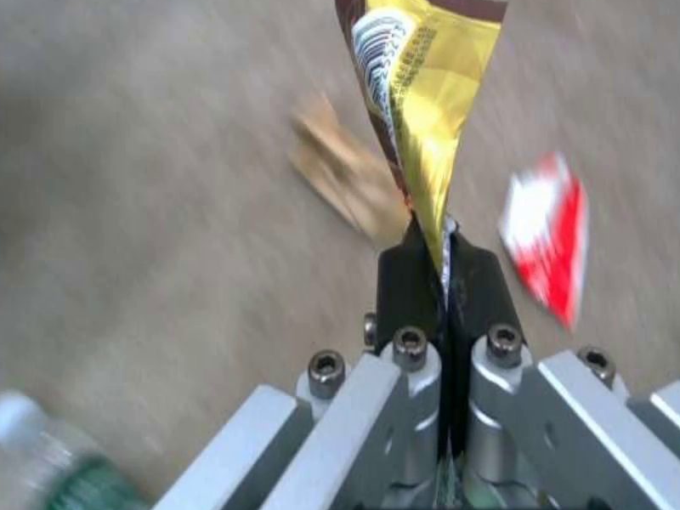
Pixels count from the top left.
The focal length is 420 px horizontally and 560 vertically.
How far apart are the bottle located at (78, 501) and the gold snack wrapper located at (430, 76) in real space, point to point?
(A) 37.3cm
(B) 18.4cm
(A) 37.3cm
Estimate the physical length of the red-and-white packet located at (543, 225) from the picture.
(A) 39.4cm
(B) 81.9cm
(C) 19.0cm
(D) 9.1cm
(C) 19.0cm
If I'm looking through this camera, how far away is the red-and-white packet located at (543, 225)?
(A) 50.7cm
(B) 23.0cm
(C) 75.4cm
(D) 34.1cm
(A) 50.7cm
